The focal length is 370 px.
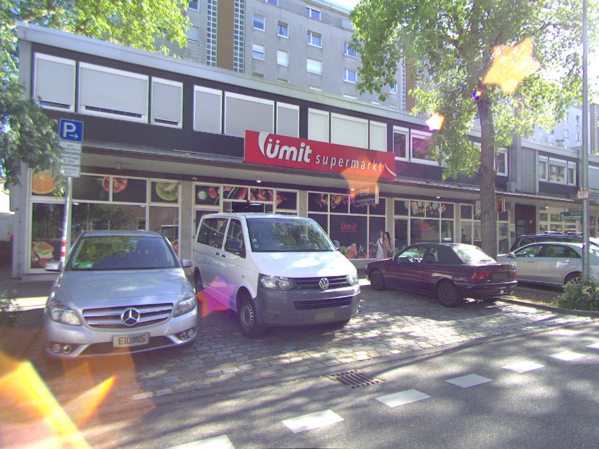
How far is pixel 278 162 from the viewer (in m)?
12.3

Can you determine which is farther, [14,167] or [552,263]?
[552,263]

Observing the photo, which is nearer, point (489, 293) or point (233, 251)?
point (233, 251)

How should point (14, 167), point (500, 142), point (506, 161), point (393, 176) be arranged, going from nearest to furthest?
point (14, 167)
point (500, 142)
point (393, 176)
point (506, 161)

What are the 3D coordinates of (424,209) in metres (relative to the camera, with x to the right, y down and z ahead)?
(6.24, -0.70, 18.28)

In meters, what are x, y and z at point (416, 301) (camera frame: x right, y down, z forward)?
(2.86, 1.79, 8.90)

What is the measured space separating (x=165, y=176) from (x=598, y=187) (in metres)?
25.2

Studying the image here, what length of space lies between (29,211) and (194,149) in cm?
521

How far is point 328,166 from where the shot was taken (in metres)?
13.1

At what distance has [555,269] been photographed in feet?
35.2

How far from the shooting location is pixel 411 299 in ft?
29.9

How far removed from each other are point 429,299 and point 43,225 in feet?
42.8

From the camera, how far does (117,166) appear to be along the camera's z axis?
435 inches

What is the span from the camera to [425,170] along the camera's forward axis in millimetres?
18371

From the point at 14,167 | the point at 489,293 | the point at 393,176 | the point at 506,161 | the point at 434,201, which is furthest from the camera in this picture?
the point at 506,161

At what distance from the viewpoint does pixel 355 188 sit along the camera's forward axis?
623 inches

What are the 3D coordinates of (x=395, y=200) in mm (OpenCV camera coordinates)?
(4579, -1100, 17479)

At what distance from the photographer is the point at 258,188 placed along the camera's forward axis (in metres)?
14.3

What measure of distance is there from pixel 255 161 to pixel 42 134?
5887 millimetres

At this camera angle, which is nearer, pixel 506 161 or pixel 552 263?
pixel 552 263

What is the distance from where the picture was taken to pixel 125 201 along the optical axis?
12.1 metres

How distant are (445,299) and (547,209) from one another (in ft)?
64.3

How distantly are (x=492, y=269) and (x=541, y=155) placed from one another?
19.5m
